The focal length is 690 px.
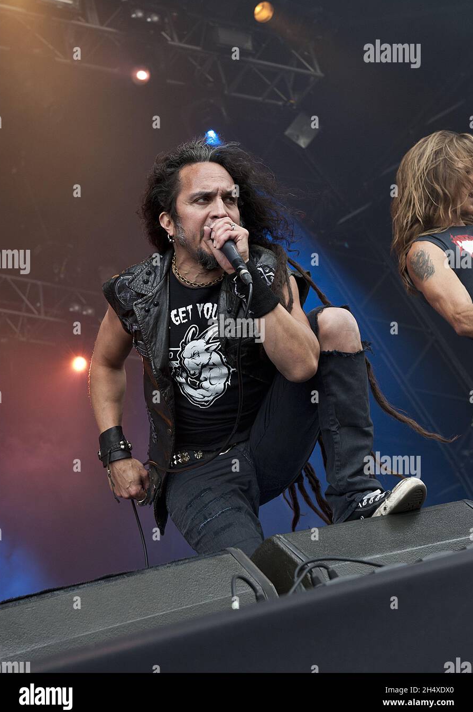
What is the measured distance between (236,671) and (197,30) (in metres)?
4.03

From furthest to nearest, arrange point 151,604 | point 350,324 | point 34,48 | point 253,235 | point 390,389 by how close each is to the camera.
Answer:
point 390,389, point 34,48, point 253,235, point 350,324, point 151,604

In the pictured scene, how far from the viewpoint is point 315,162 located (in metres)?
4.44

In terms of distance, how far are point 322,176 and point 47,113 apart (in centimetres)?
174

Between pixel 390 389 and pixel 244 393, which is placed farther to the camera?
pixel 390 389

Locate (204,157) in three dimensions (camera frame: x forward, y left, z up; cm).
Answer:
(235, 11, 68)

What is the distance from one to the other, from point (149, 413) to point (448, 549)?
4.39 feet

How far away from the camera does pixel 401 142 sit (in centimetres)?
433

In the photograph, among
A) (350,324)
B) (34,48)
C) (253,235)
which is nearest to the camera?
(350,324)

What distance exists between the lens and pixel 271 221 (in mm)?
2430

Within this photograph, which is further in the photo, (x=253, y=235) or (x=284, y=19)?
(x=284, y=19)

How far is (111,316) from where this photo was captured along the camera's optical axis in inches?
95.2

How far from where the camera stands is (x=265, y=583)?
109 centimetres

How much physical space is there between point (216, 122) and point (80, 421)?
2101 millimetres

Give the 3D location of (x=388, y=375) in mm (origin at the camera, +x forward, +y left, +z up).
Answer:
(4676, -1030, -130)

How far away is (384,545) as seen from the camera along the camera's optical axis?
1.24 meters

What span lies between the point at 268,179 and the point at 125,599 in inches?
69.0

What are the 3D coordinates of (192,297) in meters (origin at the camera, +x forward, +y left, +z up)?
(2.24, 0.14, 0.19)

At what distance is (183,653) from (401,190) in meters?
2.34

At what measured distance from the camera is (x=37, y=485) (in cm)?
439

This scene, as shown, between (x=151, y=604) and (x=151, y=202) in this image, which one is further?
(x=151, y=202)

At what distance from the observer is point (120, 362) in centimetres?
252

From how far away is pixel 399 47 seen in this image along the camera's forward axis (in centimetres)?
418
